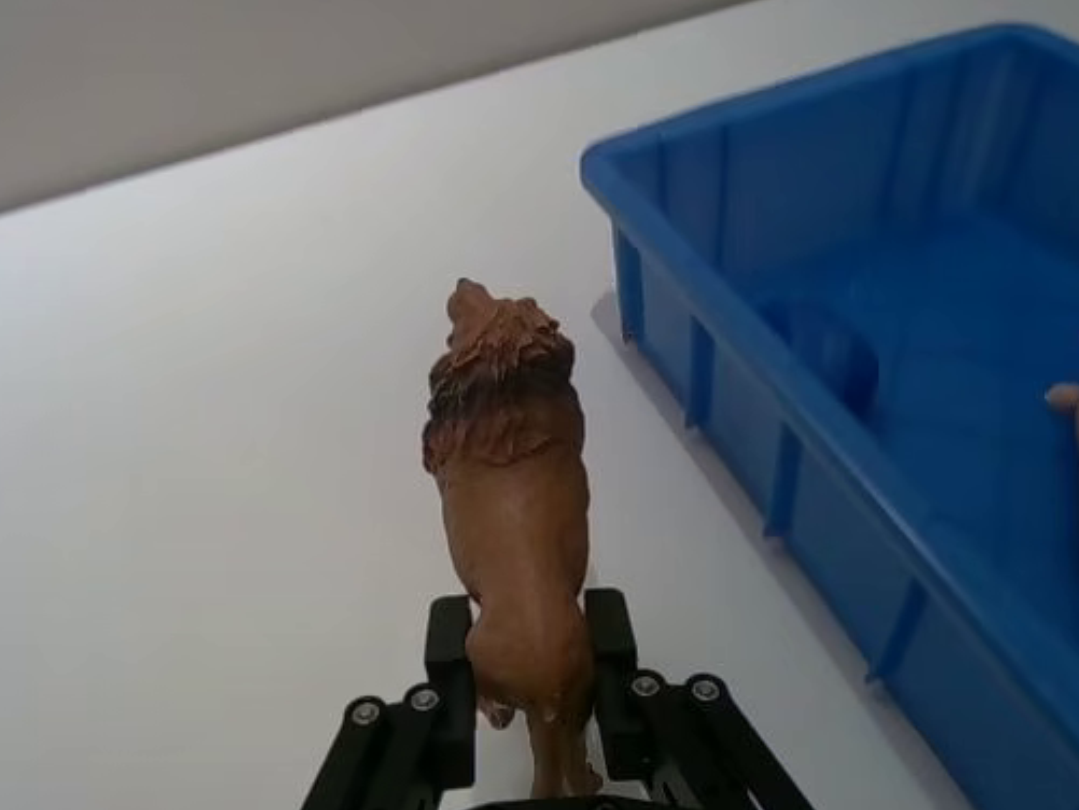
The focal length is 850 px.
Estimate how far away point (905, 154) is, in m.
0.31
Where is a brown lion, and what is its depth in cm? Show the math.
Pixel: (507, 425)
Opposite edges: (492, 298), (524, 714)
Size in the image = sqrt((524 - 492)**2 + (714 - 298)**2) = 417 px
True size ~ 7.8 cm
Depth = focal length * true size / size in the image = 850 * 7.8 / 417 = 15.9 cm
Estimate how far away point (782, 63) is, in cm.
45.4
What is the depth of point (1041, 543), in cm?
22.4
